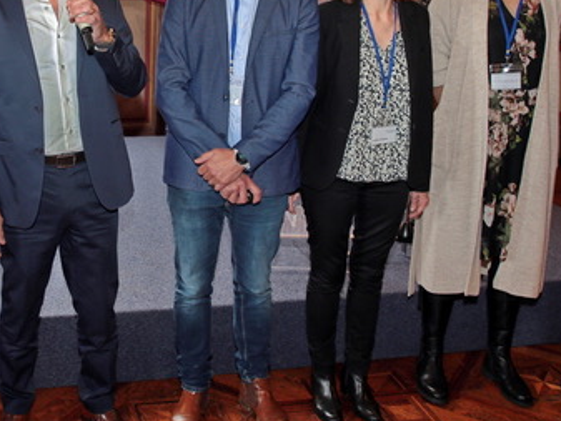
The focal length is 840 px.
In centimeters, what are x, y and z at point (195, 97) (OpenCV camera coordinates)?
(-23, -31, 231)

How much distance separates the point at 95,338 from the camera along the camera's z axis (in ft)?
7.83

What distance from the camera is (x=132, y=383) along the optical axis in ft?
9.55

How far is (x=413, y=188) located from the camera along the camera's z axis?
2.53 metres

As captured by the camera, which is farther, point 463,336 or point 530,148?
point 463,336

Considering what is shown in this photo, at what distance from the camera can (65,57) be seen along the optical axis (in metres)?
2.15

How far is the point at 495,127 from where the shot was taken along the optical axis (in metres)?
2.63

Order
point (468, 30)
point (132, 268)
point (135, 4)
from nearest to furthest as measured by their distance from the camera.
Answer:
point (468, 30)
point (132, 268)
point (135, 4)

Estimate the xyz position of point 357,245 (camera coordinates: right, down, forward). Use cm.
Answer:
(23, 10, 259)

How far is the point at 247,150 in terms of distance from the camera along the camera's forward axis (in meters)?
2.26

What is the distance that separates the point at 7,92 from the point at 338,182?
0.95 meters

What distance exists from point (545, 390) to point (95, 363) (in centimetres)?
160

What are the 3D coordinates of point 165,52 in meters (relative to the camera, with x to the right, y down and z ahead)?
(-0.32, -0.44, 2.31)

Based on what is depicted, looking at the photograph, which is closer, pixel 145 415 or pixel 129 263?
pixel 145 415

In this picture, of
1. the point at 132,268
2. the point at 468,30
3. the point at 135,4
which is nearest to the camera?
the point at 468,30

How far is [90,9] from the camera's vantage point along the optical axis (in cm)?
184

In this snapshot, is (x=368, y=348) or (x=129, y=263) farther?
(x=129, y=263)

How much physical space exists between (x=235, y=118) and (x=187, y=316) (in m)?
0.60

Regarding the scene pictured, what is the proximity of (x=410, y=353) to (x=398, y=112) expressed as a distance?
1129 mm

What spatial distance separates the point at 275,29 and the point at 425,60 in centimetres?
46

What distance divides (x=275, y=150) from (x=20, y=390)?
3.25 feet

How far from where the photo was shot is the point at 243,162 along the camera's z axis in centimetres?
226

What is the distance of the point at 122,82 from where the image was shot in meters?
2.18
